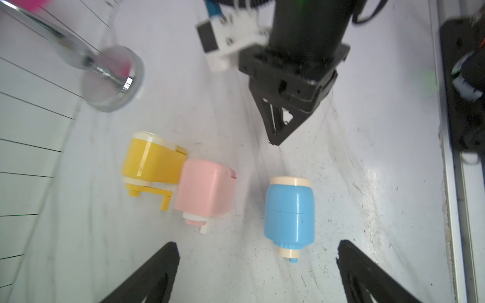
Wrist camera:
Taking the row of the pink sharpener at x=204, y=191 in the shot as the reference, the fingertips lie below it.
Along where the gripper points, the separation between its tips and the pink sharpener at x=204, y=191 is 10 cm.
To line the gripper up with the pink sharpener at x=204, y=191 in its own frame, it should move 5 cm to the left and 4 cm down.
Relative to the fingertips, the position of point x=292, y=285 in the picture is lower.
